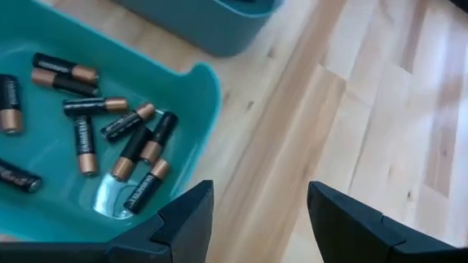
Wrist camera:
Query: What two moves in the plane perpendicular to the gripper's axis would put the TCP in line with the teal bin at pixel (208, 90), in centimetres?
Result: left 3.3 centimetres and up 2.9 centimetres
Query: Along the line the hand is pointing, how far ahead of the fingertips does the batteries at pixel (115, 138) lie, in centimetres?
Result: 11.5 centimetres
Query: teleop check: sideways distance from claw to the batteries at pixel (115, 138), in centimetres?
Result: left 11.4 centimetres
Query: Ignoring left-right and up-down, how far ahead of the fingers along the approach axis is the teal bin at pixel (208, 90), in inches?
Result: 4.0 inches
